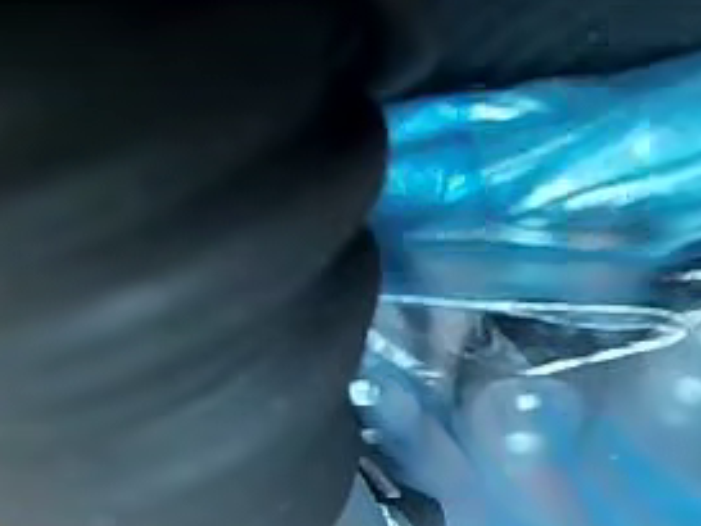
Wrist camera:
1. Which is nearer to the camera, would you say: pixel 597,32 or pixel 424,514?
Pixel 597,32.
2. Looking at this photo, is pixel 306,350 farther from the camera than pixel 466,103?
Nope.
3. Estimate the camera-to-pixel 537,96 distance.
10.2 centimeters.
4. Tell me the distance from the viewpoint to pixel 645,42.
8.6 centimeters.
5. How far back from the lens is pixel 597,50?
8.5 centimeters.
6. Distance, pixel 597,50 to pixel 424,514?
6.5 centimeters.
